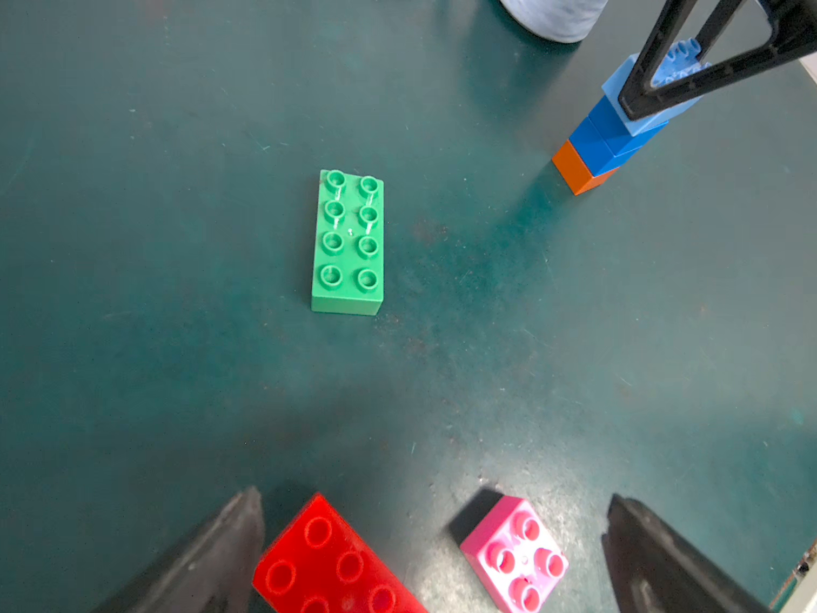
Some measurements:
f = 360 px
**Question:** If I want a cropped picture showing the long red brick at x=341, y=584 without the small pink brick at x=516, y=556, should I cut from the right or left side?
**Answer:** right

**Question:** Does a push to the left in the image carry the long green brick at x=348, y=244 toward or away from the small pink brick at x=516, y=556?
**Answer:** away from

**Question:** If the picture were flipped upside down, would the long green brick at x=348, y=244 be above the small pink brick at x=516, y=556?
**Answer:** no

